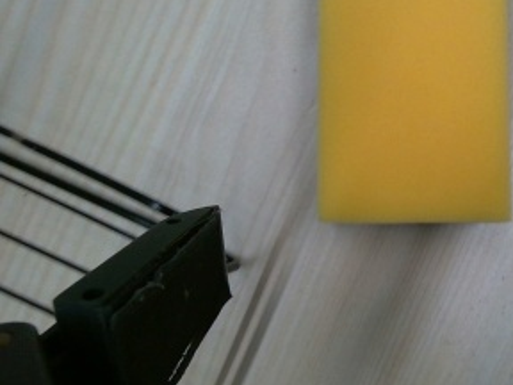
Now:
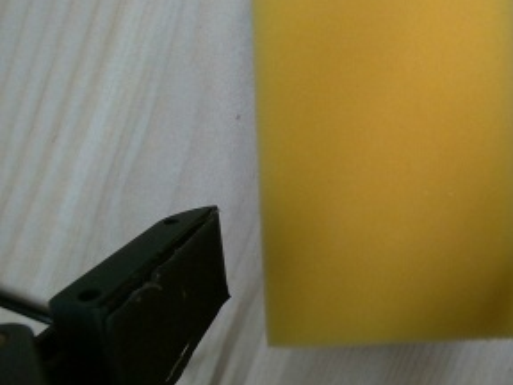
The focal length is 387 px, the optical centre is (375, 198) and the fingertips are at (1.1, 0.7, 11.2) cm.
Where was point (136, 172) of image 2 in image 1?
[213, 109]
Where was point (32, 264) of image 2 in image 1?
[130, 178]
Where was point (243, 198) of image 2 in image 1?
[295, 132]
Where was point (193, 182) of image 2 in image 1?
[257, 118]
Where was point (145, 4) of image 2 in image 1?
out of view
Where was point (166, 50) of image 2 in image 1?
[243, 19]
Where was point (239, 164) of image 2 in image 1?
[293, 106]
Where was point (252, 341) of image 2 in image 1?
[295, 246]
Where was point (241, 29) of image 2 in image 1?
[300, 5]
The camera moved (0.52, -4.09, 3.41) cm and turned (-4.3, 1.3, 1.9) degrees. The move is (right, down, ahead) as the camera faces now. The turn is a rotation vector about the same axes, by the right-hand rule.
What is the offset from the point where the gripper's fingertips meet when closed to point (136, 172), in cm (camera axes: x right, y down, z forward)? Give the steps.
Same point in image 1: (213, 109)
Lens distortion: small
With the camera's turn undone = (213, 109) rotated by (4.3, -1.3, -1.9) degrees = (196, 83)
Parallax in y = 83 - 172 = -89 px
Pixels from centre = 83 - 198 = -115 px
Depth = (focal length × move down - pixels from centre × move ahead) / parallax = (387 × (-4.09) - (-115) × 3.41) / (-89) = (-1582.83 - (-392.15)) / (-89) = -1190.68 / (-89) = 13.4 cm
Right of the camera = (x - centre x) × depth / focal length = (136 - 375) × 13.4 / 387 = -8.3 cm
Down from the camera = (y - centre y) × depth / focal length = (172 - 198) × 13.4 / 387 = -0.9 cm
Offset = (right, down, depth) - fingertips = (-8.3, -0.9, 13.4) - (1.1, 0.7, 11.2) = (-9.4, -1.6, 2.2) cm
Between the fingers? no
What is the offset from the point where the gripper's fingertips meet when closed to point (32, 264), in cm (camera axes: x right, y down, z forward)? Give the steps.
Same point in image 1: (130, 178)
Lens distortion: small
With the camera's turn undone = (130, 178) rotated by (4.3, -1.3, -1.9) degrees = (115, 157)
Parallax in y = 157 - 264 = -107 px
Pixels from centre = 157 - 198 = -41 px
Depth = (focal length × move down - pixels from centre × move ahead) / parallax = (387 × (-4.09) - (-41) × 3.41) / (-107) = (-1582.83 - (-139.81)) / (-107) = -1443.02 / (-107) = 13.5 cm
Right of the camera = (x - centre x) × depth / focal length = (32 - 375) × 13.5 / 387 = -12.0 cm
Down from the camera = (y - centre y) × depth / focal length = (264 - 198) × 13.5 / 387 = 2.3 cm
Offset = (right, down, depth) - fingertips = (-12.0, 2.3, 13.5) - (1.1, 0.7, 11.2) = (-13.1, 1.6, 2.3) cm
Between the fingers? no
